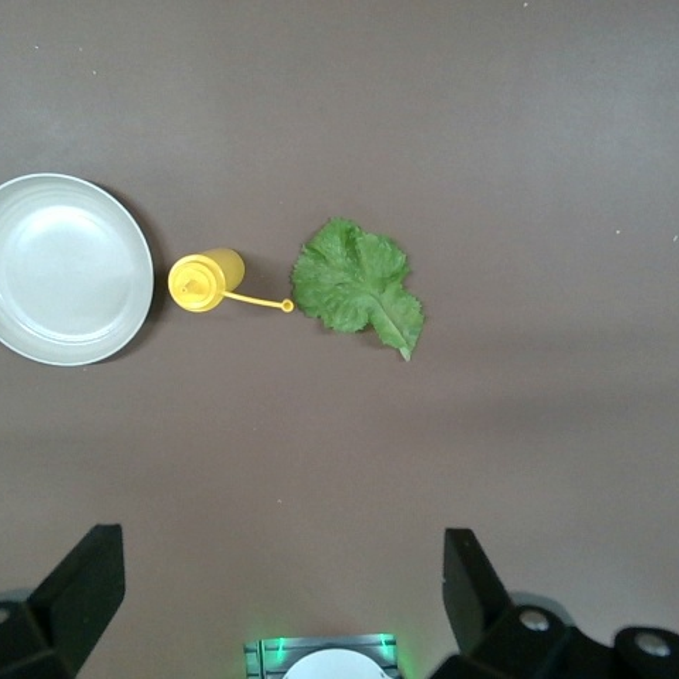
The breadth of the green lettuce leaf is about 143mm.
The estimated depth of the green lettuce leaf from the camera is 580mm.
